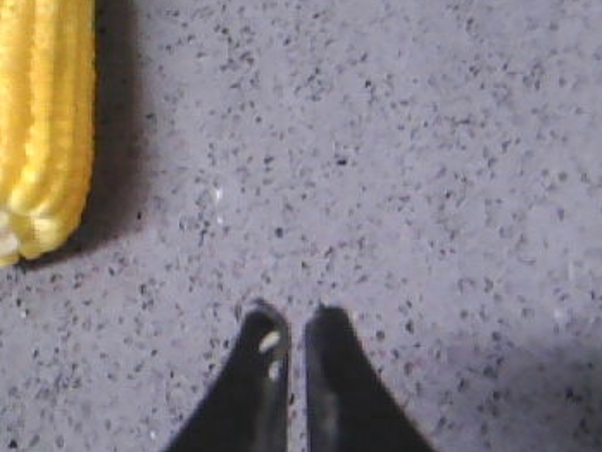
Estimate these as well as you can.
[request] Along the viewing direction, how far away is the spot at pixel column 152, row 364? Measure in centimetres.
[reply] Approximately 21.8 cm
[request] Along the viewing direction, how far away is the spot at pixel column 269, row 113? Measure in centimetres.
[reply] Approximately 24.4 cm
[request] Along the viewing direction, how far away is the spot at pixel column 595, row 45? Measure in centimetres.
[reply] Approximately 23.8 cm
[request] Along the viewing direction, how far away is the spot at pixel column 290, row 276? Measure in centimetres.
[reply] Approximately 22.3 cm
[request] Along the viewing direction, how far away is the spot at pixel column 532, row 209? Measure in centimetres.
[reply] Approximately 22.0 cm
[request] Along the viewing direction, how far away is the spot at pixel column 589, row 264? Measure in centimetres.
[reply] Approximately 21.2 cm
